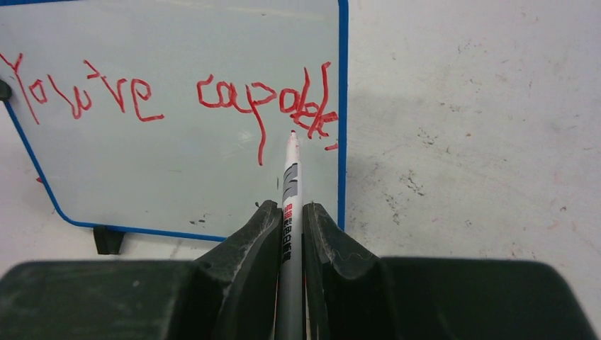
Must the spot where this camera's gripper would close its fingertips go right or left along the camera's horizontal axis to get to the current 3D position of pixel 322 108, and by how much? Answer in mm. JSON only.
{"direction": "right", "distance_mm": 20}

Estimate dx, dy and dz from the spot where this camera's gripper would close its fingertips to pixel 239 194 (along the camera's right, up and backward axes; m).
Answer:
(-0.047, -0.003, -0.115)

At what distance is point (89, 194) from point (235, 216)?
15.2 cm

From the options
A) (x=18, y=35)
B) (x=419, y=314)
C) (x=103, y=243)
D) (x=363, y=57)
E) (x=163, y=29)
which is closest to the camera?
(x=419, y=314)

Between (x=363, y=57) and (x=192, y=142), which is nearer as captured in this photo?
(x=192, y=142)

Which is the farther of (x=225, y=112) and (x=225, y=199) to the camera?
(x=225, y=199)

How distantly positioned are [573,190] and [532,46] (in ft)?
0.603

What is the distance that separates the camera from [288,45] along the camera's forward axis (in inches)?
8.00

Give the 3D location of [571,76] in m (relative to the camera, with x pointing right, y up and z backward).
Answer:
(0.301, 0.102, -0.334)

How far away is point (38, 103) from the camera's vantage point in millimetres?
265

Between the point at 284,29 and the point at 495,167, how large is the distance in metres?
0.247

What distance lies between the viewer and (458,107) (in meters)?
0.339

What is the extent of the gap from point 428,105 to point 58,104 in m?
0.363

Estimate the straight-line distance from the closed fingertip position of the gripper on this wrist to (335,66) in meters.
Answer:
0.106

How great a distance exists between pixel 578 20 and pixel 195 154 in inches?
18.37

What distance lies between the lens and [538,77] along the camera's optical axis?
1.115 ft

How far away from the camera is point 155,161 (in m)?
0.265

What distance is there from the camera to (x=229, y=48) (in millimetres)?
212

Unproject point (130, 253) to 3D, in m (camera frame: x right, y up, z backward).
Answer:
(-0.178, -0.088, -0.322)

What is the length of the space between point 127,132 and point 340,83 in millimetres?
182

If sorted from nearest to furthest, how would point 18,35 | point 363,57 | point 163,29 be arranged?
point 163,29
point 18,35
point 363,57

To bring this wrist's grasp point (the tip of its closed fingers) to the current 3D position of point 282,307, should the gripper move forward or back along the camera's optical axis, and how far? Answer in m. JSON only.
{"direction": "back", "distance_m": 0.049}

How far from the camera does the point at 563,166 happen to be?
29.3 cm

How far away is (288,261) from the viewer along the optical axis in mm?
113

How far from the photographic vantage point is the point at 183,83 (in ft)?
0.756

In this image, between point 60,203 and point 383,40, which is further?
point 383,40

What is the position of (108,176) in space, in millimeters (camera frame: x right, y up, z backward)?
(-176, -6, -283)
